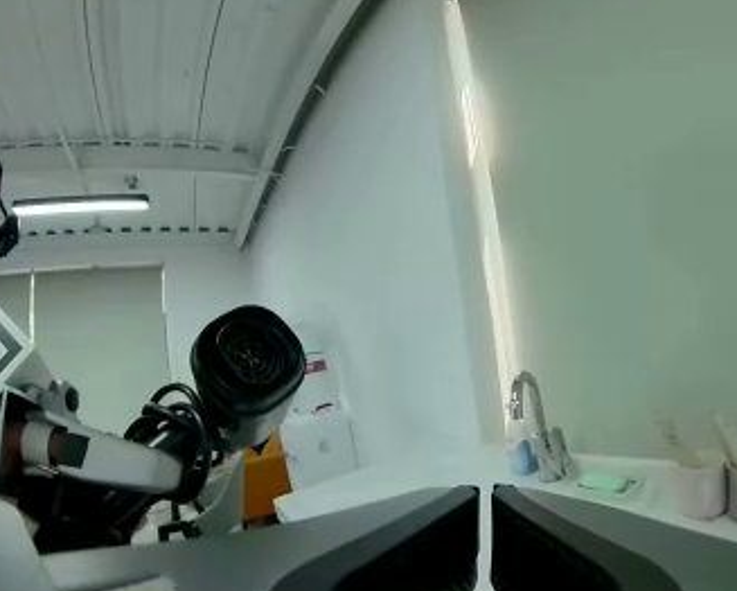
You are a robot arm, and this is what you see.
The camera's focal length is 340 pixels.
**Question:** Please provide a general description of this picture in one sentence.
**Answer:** The picture shows a tilted view of a bright white room with a robotic arm on the left, a white counter with a faucet and small toiletry items on the right, and the gripper's fingers along the bottom edge.

**Question:** closer one? the point @ (249, 362) / pixel (526, 301)
**Answer:** The point @ (249, 362)

**Question:** What is the true 3D distance from pixel (729, 341) to pixel (726, 296)? (in centimeters) Round it.
**Answer:** 9 centimeters

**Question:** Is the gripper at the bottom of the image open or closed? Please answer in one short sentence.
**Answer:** The gripper is nearly closed.

**Question:** Say which is nearer to the lens: pixel (262, 271) or pixel (578, 172).
**Answer:** Pixel (578, 172)

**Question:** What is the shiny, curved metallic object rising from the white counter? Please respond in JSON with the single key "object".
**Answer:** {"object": "faucet"}

**Question:** Estimate how far pixel (578, 172) lies from the point @ (249, 362) in the physical scene. (in centimeters) Round it.
**Answer:** 83 centimeters

